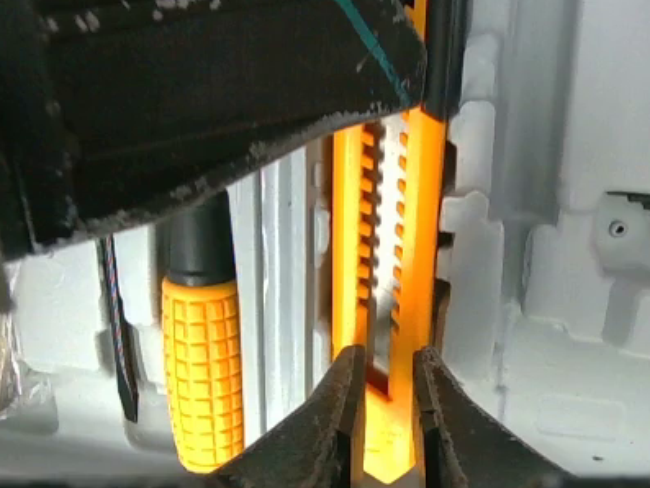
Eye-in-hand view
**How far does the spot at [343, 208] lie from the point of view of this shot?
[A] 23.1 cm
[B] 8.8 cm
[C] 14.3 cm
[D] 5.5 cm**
[C] 14.3 cm

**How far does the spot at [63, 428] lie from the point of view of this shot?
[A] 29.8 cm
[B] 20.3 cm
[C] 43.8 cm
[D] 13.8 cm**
[B] 20.3 cm

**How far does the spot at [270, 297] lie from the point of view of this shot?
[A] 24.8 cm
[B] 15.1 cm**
[B] 15.1 cm

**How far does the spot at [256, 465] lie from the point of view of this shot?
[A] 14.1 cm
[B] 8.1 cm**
[B] 8.1 cm

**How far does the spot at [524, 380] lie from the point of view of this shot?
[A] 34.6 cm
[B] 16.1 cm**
[B] 16.1 cm

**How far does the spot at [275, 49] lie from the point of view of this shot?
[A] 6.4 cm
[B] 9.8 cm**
[B] 9.8 cm

